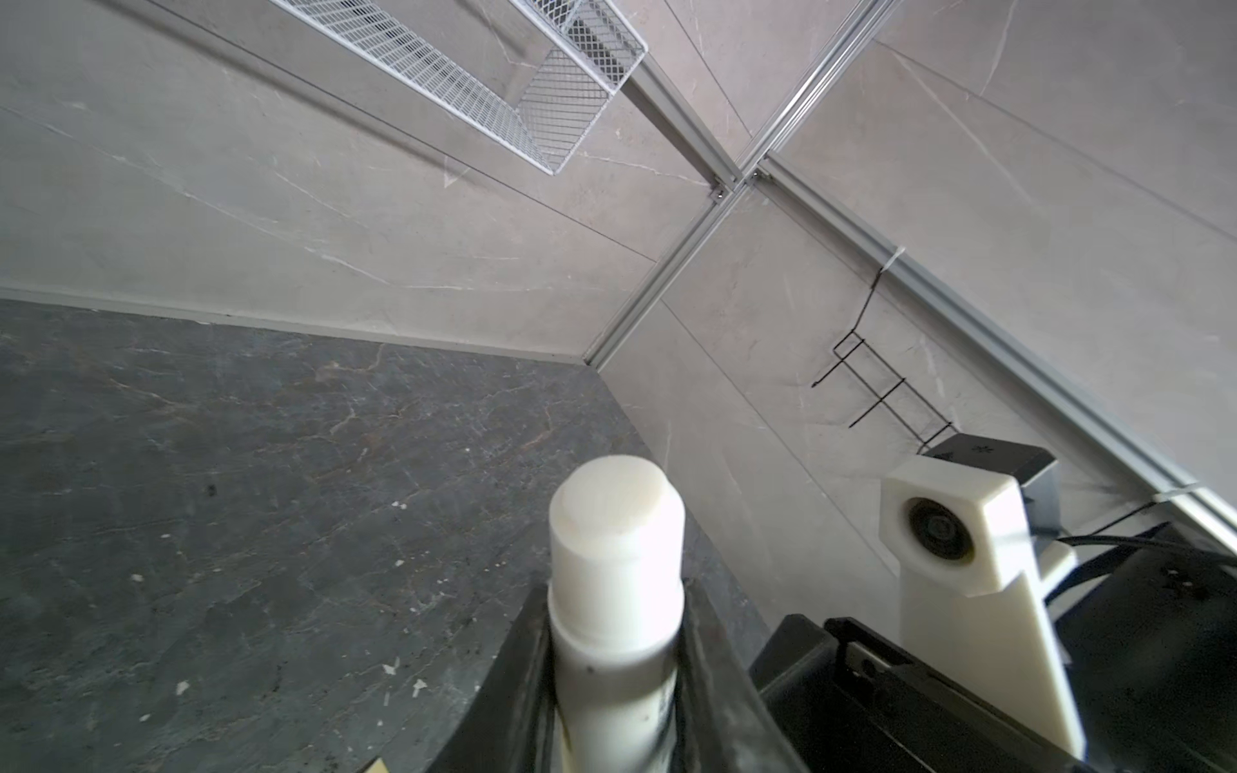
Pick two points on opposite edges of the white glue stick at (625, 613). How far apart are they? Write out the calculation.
Real size ≈ 2.3 cm
Endpoints: (549, 613), (681, 614)
Size in pixels = √((681 - 549)² + (614 - 613)²) = 132 px
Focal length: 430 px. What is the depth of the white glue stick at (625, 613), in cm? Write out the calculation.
Depth = focal length · real size / size in pixels = 430 · 2.3 / 132 = 7.5 cm
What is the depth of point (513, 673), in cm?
6.4
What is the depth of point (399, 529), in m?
0.386
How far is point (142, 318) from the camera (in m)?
0.365
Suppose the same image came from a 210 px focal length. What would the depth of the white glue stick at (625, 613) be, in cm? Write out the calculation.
Depth = focal length · real size / size in pixels = 210 · 2.3 / 132 = 3.7 cm
